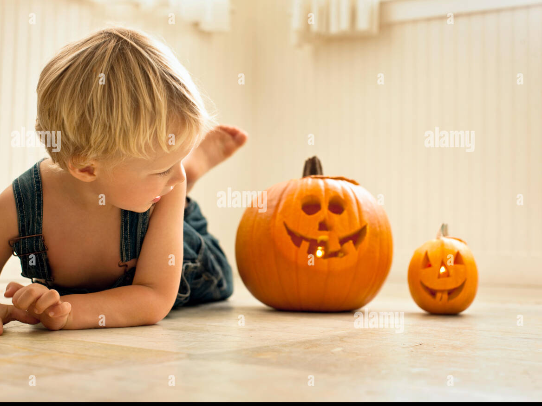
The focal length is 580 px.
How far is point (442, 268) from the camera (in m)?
1.169
